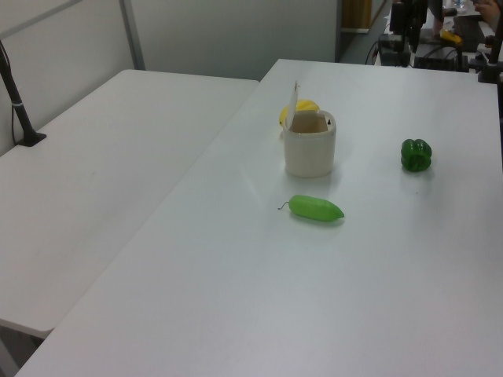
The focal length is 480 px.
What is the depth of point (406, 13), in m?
1.033
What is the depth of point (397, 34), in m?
1.038
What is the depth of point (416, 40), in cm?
111.5
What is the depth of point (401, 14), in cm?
100.4
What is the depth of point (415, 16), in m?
1.063
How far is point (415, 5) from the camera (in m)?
1.030
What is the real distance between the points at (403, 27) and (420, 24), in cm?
9.4
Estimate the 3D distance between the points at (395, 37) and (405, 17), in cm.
4.7
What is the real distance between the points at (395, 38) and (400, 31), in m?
0.029
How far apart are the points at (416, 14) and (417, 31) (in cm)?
5.1
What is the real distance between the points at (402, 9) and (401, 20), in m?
0.022
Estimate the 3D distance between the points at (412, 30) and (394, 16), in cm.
12.1
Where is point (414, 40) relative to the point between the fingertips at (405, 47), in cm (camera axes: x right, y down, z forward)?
2.8, -2.4, 2.4
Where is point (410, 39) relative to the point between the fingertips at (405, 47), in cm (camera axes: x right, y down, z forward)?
2.0, -2.7, 2.9
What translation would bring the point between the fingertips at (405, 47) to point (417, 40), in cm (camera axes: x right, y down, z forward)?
3.4, -2.2, 1.9
